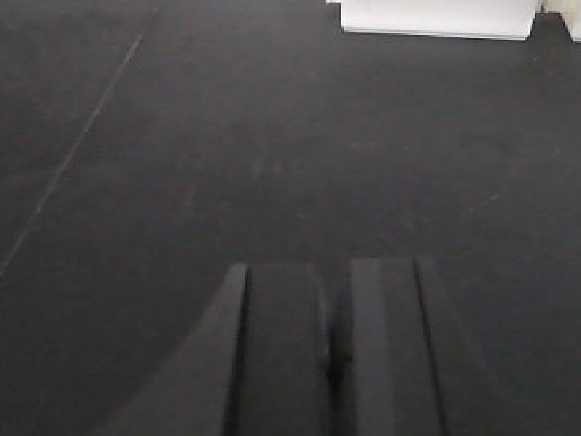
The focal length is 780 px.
(1) How far away does the surface at 27,183 sit from the point where this was shot?
Solution: 39.2 centimetres.
(2) Is it the case that the surface at 524,137 is closer to the camera than the surface at 23,24?
Solution: Yes.
(3) From this vantage point, how far off is the surface at 349,81?
Solution: 47.1 centimetres.
(4) Distance of the surface at 16,389 from the lens?
Solution: 29.8 centimetres.
(5) I'm trying to tell which is farther from the camera, the surface at 387,120 or the surface at 508,236.
Solution: The surface at 387,120.
